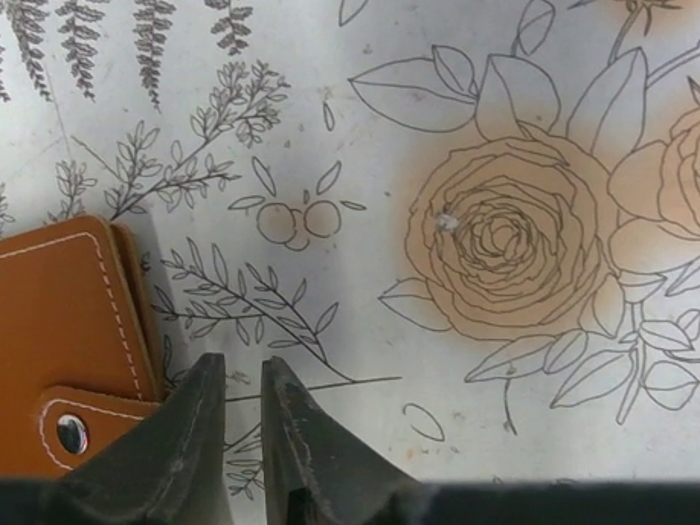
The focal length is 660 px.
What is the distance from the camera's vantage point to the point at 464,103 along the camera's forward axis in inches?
5.39

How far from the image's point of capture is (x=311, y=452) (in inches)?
3.48

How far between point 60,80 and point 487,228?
10.6 cm

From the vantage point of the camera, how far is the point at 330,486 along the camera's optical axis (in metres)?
0.077

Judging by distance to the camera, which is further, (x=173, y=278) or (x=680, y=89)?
(x=173, y=278)

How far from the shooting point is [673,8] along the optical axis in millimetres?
128

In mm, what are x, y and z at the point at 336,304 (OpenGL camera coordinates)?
(-4, -9, -148)

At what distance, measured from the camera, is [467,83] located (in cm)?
13.6

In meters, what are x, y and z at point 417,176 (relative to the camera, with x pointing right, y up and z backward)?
(0.013, 0.018, -0.141)

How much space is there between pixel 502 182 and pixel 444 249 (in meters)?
0.017

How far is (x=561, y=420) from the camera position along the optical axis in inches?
5.58

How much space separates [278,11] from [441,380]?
86 mm

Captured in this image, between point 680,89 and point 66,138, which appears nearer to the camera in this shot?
point 680,89

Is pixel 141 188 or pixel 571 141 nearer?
pixel 571 141

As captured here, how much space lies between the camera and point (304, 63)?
0.142m

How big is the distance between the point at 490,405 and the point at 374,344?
2.7 centimetres

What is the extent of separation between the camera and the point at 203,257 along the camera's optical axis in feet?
0.502

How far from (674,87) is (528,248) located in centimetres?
3.7

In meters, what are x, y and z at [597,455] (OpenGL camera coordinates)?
(0.049, -0.039, -0.141)

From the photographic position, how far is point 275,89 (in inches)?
5.68

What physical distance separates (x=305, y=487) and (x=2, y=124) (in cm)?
13.4
